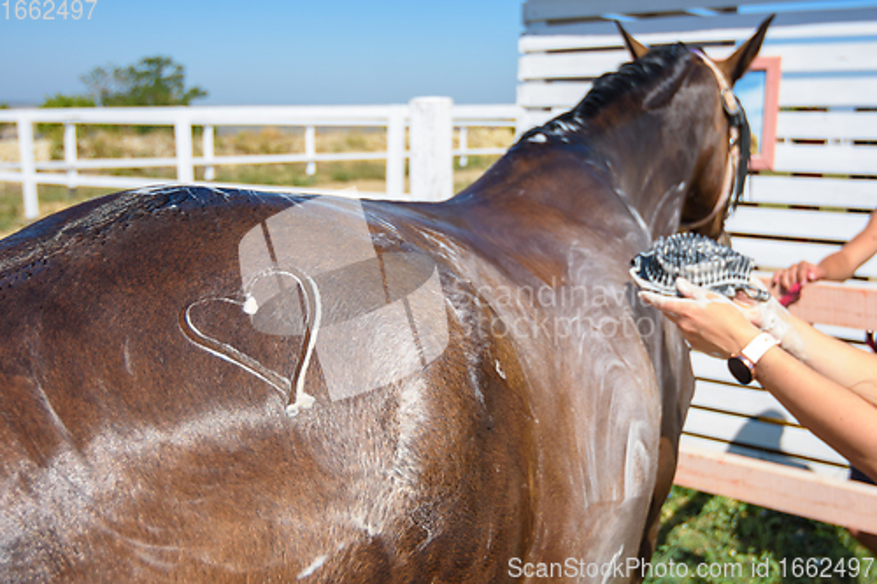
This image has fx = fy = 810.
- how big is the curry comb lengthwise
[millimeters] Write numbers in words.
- one hundred seventy millimetres
